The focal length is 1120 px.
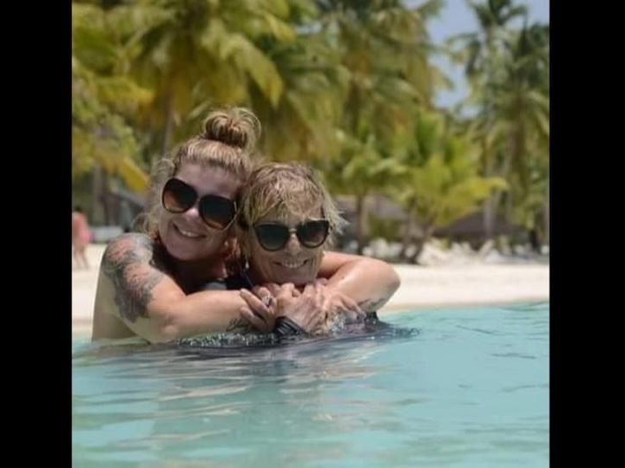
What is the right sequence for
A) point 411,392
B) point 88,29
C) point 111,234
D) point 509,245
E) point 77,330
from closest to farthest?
point 411,392 → point 77,330 → point 88,29 → point 111,234 → point 509,245

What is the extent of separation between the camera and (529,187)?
115 ft

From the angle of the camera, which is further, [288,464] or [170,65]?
[170,65]

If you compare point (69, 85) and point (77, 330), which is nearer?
point (69, 85)

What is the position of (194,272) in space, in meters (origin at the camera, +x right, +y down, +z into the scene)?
(-0.50, 0.16, 4.71)

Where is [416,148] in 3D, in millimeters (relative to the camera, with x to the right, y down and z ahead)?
(2751, -2267, 29754)

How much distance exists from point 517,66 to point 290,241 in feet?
104

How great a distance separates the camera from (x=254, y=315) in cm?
439

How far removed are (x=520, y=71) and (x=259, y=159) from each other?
3102cm

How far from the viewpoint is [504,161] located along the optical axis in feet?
114

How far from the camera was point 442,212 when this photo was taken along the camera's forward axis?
29099mm

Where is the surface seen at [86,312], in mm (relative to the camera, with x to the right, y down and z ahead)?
(-2441, 848, 12106)

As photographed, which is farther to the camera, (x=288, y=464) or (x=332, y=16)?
(x=332, y=16)

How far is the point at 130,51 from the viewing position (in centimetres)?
2048

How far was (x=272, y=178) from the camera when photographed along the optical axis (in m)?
4.61

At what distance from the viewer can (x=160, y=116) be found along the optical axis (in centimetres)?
2071

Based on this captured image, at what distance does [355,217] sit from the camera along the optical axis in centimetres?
3119

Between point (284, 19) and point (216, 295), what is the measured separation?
67.4ft

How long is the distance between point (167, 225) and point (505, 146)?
101 feet

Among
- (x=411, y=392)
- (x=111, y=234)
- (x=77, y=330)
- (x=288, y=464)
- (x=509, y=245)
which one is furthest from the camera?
(x=509, y=245)

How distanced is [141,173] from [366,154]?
399 inches

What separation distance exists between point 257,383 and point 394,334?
41.8 inches

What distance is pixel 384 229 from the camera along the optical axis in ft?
107
